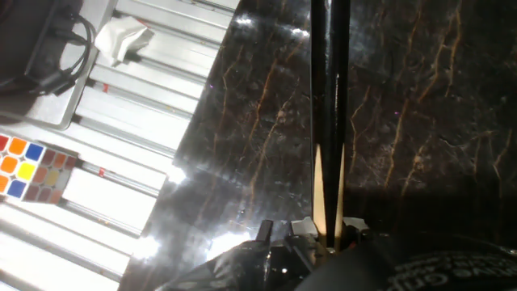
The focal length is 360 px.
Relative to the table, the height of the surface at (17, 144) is 55 millimetres.
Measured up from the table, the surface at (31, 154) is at 53 millimetres.
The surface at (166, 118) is 0 millimetres above the table.
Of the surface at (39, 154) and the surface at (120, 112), the surface at (120, 112) is lower.
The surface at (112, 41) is 19 millimetres above the table.
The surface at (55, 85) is 19 millimetres above the table.
